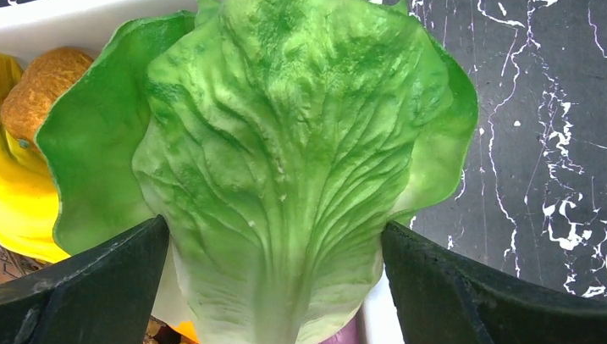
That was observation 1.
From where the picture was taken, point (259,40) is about 100 millimeters away.
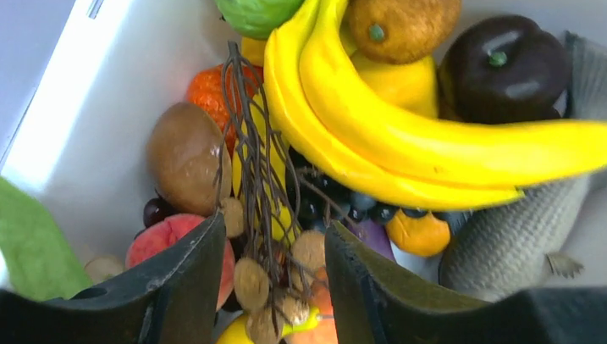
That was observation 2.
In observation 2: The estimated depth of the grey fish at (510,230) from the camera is 229 millimeters.
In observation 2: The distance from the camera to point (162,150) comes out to 220 millimeters.
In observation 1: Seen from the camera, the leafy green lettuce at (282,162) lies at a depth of 107 millimeters.
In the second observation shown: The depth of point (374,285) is 82 millimeters.
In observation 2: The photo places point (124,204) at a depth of 246 millimeters.
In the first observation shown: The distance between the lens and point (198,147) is 108 millimeters.
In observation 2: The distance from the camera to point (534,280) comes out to 232 millimeters.
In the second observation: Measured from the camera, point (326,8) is 172 millimeters away.
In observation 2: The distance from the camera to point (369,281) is 85 millimeters.
